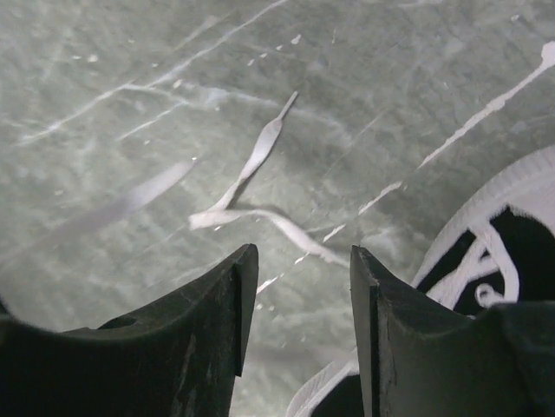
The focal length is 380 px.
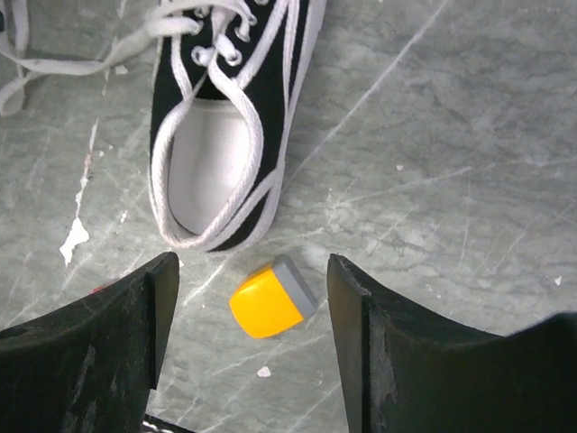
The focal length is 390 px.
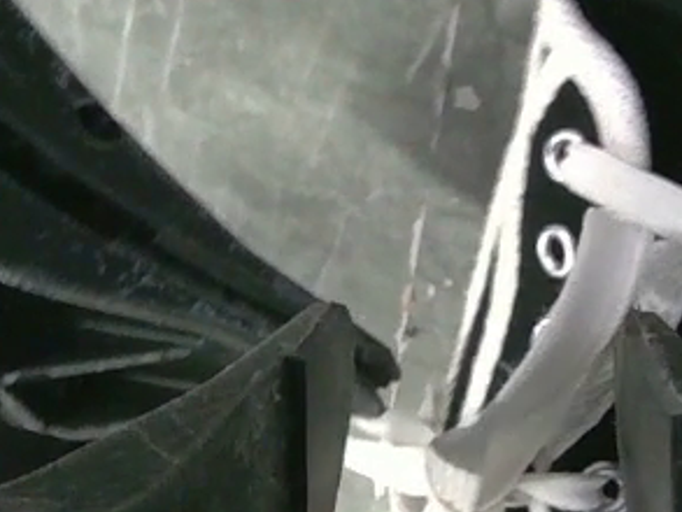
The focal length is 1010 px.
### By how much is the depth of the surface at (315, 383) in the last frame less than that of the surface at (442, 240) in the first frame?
2.3 inches.

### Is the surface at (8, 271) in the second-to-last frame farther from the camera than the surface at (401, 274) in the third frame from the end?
Yes.

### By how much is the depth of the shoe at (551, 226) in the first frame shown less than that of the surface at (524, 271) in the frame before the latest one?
4.9 inches.

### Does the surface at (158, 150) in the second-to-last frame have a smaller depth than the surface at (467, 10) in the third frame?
Yes.

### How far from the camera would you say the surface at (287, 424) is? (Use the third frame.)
4.5 inches.

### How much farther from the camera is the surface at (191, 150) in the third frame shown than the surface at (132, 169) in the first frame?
4.2 inches.

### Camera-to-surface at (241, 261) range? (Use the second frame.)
11.2 inches.

